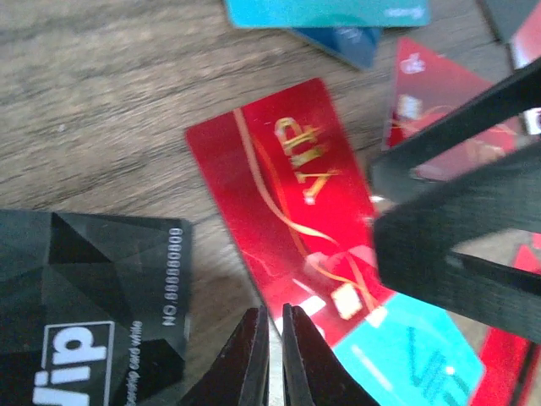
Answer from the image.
If you nudge a selection box from the teal VIP card at (252, 13) to the dark blue card at (353, 44) on this image using arrow keys, do you press right or left?
=> Right.
In the camera image, the dark blue card at (353, 44) is present on which side of the teal VIP card at (252, 13): left or right?
=> Right.
Scrolling through this picture from its lower end, which of the small red VIP card at (275, 158) or the dark blue card at (353, 44) do you come across first?
=> The small red VIP card.
